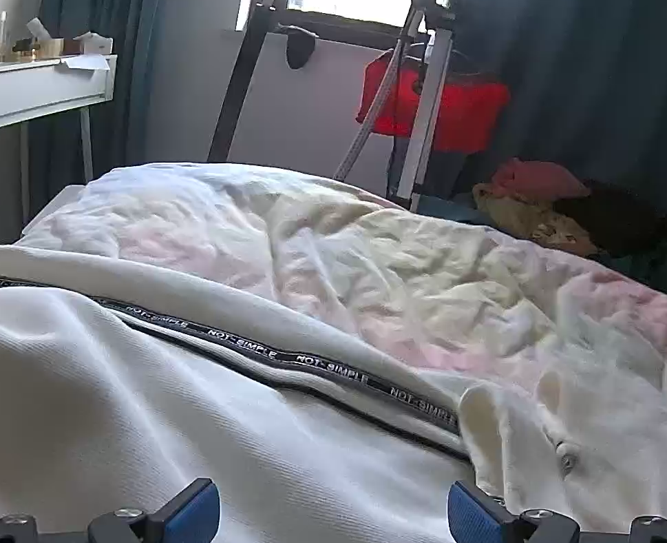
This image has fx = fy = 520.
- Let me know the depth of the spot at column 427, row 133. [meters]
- 1.16 m.
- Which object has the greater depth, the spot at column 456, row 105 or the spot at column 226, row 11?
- The spot at column 226, row 11.
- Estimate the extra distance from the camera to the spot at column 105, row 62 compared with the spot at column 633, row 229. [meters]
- 0.26 m.
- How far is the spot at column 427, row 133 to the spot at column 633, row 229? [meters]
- 0.62 m.
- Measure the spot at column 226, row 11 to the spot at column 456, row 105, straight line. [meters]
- 0.96 m.
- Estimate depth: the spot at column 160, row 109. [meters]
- 1.84 m.
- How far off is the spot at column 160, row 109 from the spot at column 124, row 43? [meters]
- 0.31 m.
